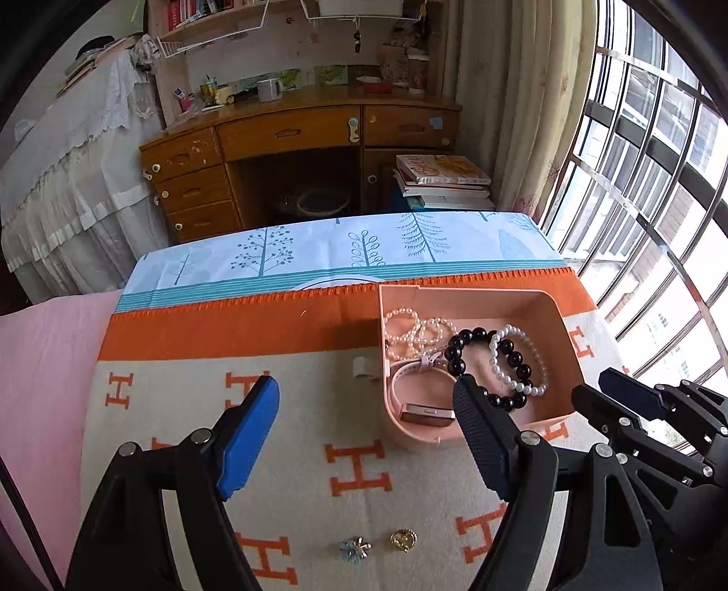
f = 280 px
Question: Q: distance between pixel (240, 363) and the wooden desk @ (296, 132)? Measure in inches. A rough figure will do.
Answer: 33 in.

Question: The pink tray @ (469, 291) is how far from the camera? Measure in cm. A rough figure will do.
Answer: 24 cm.

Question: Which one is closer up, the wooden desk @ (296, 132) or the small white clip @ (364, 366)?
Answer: The small white clip.

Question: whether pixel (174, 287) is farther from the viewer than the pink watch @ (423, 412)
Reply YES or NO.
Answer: YES.

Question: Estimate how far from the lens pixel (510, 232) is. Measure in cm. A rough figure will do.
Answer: 37 cm.

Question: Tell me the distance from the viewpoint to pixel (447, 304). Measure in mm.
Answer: 255 mm.

